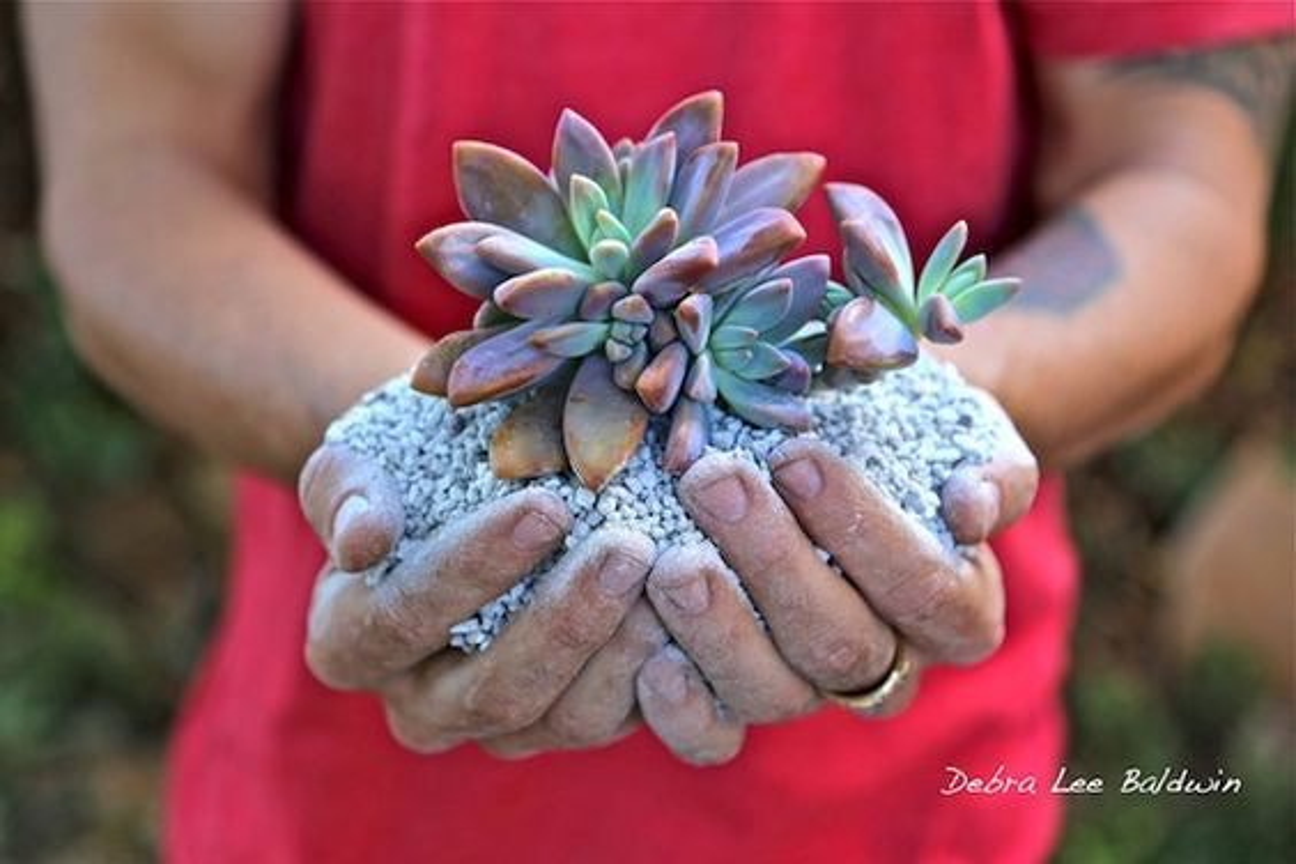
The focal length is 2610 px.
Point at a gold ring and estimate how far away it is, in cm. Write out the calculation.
Location: (878, 690)
Opposite edges: (842, 706), (911, 662)
Apparent size = √((911 − 842)² + (706 − 662)²) = 82 px
Physical size ≈ 2.0 cm
Depth = focal length × physical size ÷ apparent size = 2610 × 2.0 ÷ 82 = 63.7 cm
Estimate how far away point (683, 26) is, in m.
0.698
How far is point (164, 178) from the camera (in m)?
0.732
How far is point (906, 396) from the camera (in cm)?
63.1
